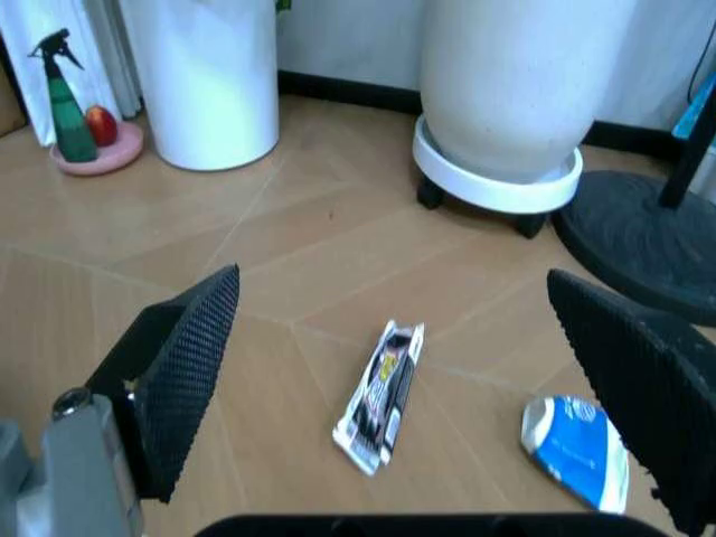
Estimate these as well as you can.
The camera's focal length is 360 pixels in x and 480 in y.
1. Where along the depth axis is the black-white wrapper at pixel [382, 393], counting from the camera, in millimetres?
Around 518 mm.
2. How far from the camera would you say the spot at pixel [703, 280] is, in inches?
I'd say 26.0 in.
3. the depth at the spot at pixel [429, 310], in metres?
0.652 m from the camera.
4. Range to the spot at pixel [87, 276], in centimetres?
Its depth is about 66.9 cm.
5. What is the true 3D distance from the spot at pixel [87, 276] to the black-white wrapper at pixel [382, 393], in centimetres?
Straight line: 57.6 cm.
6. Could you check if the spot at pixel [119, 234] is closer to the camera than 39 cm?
No.
